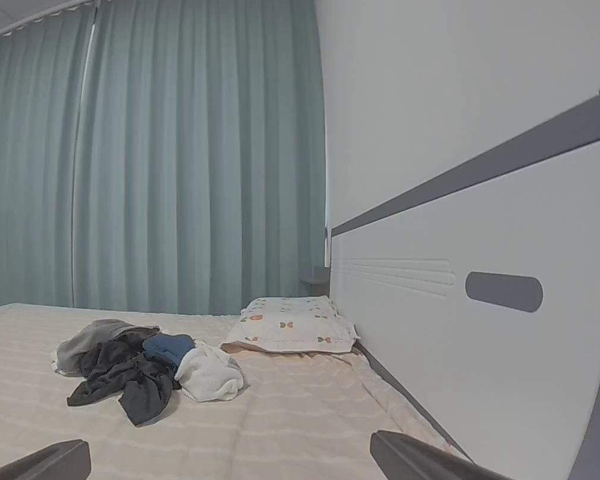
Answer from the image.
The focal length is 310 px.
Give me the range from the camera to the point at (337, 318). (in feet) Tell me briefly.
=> 3.5 feet or so.
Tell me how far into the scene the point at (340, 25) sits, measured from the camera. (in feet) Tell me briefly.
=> Roughly 4.6 feet from the viewpoint.
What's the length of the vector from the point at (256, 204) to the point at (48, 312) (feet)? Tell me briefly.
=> Approximately 4.5 feet.
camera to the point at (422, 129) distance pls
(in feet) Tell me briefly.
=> Estimated at 2.1 feet.
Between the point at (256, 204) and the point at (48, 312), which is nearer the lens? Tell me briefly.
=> The point at (48, 312), it seems.
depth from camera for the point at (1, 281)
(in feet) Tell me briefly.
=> Close to 5.4 feet.
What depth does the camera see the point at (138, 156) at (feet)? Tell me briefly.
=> Roughly 6.0 feet from the viewpoint.
